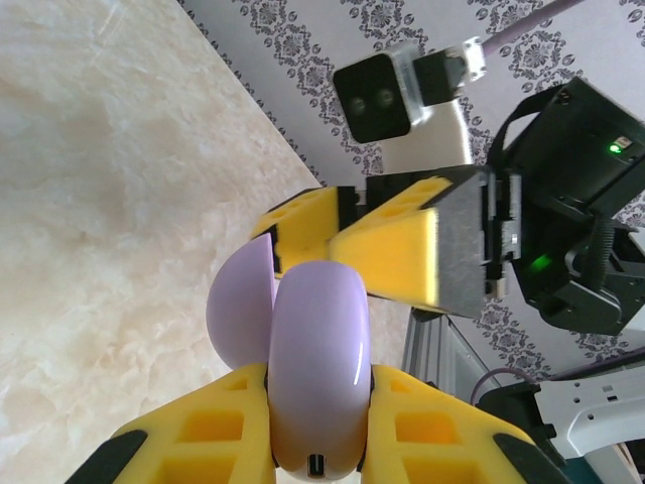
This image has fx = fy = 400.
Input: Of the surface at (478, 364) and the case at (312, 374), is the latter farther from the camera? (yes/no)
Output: No
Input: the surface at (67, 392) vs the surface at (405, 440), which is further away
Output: The surface at (67, 392)
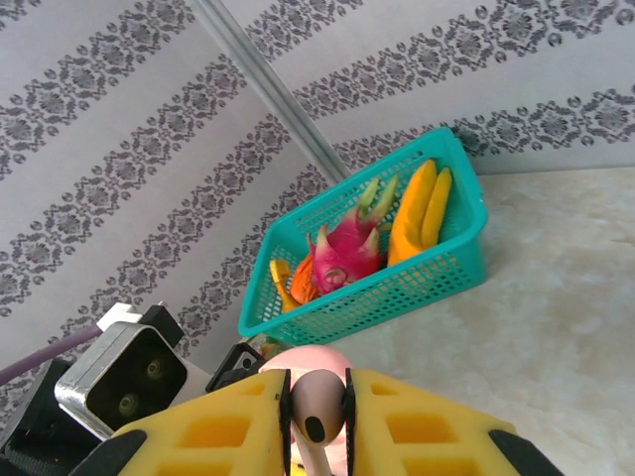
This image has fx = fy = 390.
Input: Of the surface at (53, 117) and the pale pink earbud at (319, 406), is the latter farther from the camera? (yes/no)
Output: No
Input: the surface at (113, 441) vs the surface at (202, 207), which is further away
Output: The surface at (202, 207)
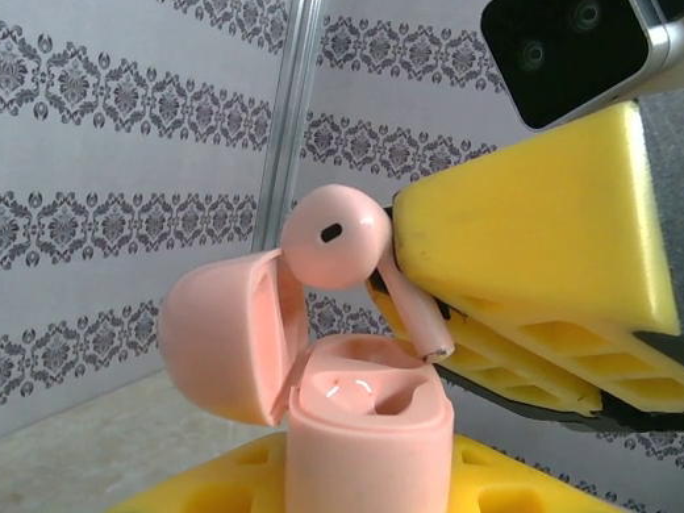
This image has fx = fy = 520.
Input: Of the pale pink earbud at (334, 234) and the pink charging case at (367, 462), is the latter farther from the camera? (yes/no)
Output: No
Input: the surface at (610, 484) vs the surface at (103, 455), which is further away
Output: The surface at (610, 484)
